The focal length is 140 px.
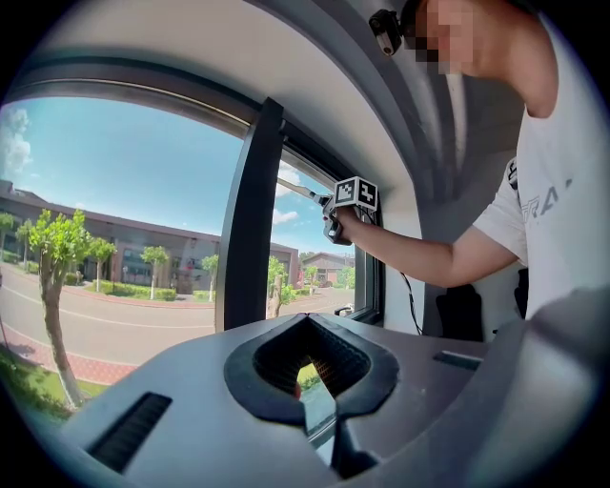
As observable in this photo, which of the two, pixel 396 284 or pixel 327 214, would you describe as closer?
pixel 327 214

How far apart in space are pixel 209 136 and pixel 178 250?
37.6 cm

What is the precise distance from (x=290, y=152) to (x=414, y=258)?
588mm

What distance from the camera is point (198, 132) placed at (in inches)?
13.44

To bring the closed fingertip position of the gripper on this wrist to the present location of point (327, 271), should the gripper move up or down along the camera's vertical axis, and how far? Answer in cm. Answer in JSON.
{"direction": "down", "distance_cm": 9.3}

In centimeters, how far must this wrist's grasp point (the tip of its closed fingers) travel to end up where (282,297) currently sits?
44.4

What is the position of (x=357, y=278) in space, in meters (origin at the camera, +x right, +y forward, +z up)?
(0.363, 0.928, -0.249)

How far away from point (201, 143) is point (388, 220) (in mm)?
1119

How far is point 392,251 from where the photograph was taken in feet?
0.99

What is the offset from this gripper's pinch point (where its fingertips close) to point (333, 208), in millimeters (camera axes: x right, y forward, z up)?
(62, 233, 136)

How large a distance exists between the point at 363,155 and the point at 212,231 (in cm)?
79.4

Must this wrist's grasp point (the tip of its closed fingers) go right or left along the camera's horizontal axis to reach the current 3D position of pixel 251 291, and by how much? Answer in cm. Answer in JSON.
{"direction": "left", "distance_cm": 13.1}

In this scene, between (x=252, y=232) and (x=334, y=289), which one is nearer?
(x=252, y=232)

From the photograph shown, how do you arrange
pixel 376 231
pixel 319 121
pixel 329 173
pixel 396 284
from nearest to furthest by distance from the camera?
pixel 376 231, pixel 319 121, pixel 329 173, pixel 396 284

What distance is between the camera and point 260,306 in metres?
0.33

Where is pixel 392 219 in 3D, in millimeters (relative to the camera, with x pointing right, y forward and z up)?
(622, 925, 159)

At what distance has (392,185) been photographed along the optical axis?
3.003ft

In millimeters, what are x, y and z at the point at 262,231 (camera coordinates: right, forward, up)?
(-107, 364, 28)

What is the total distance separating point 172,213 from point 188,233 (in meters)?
0.07

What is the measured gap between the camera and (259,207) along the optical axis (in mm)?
363

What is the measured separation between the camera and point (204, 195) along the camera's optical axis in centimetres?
36.0

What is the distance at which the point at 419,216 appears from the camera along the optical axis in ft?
2.58

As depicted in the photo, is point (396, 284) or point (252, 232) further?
point (396, 284)

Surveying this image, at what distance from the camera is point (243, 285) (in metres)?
0.31

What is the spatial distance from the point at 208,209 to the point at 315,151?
48.2 cm

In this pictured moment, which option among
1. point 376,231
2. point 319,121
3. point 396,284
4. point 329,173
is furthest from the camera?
point 396,284

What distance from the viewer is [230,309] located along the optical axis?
278 millimetres
